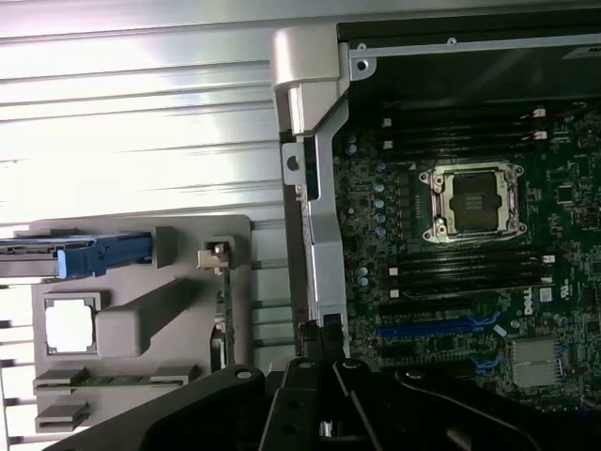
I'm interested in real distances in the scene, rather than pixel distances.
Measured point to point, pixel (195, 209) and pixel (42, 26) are twenty-four centimetres apart.
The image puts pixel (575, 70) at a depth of twenty-eight centimetres.
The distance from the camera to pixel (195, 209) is thirty-seven centimetres.
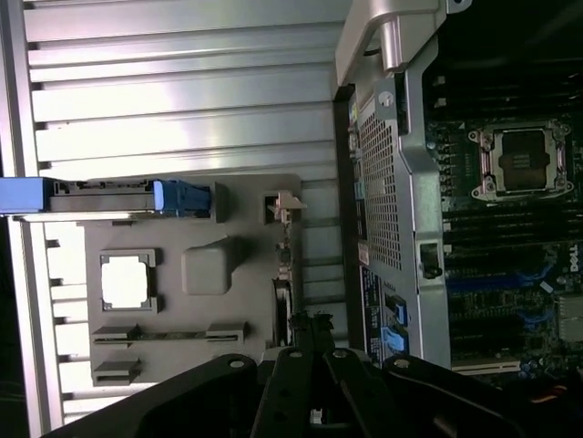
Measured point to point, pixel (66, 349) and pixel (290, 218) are twenty-eight centimetres apart.
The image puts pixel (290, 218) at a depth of twenty-nine centimetres.
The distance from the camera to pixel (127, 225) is thirty-six centimetres.
